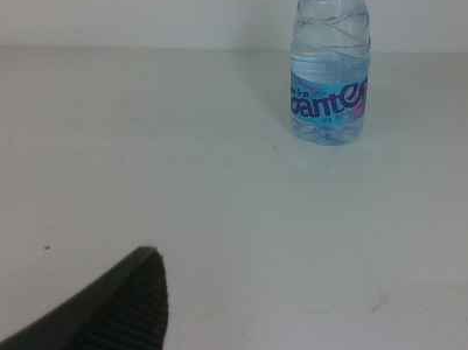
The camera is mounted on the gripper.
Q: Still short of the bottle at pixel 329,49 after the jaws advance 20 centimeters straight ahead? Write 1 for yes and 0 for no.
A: 1
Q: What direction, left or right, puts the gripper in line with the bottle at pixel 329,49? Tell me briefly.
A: Right.
